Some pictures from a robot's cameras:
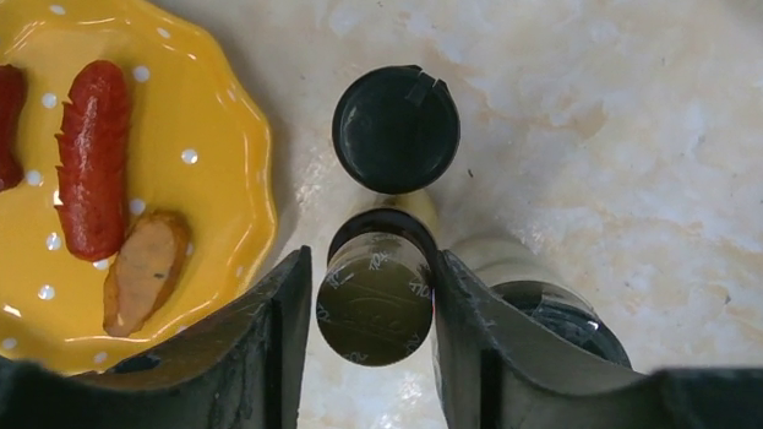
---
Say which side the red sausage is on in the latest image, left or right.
left
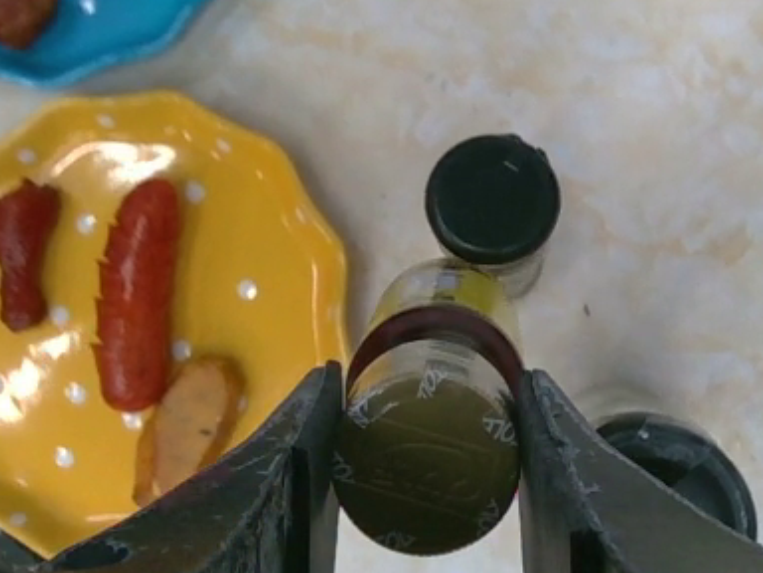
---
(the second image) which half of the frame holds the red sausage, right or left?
left
